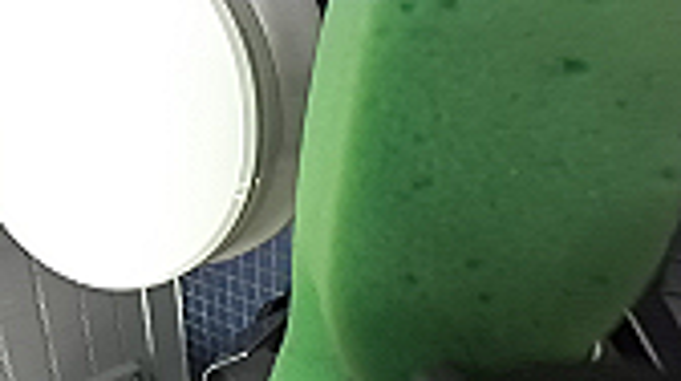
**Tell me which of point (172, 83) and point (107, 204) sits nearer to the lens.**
Point (172, 83), by the look of it.

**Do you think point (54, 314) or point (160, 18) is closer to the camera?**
Point (160, 18) is closer to the camera.

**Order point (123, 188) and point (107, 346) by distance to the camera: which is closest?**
Point (123, 188) sits closer.

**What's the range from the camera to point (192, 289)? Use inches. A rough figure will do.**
The depth is 42 in.

